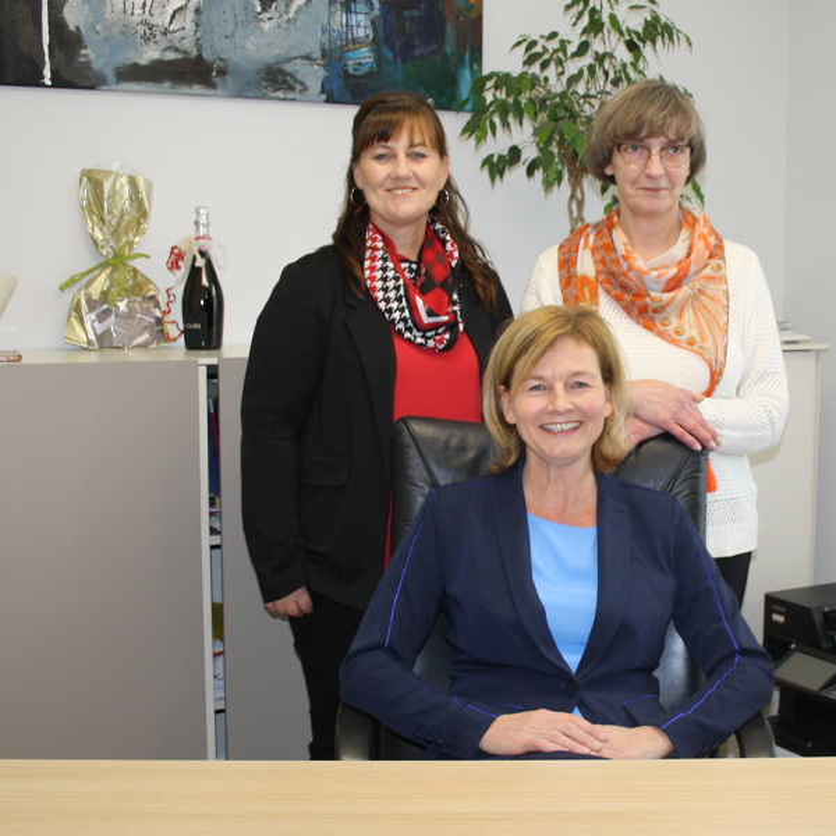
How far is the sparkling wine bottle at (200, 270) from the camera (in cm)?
264.1
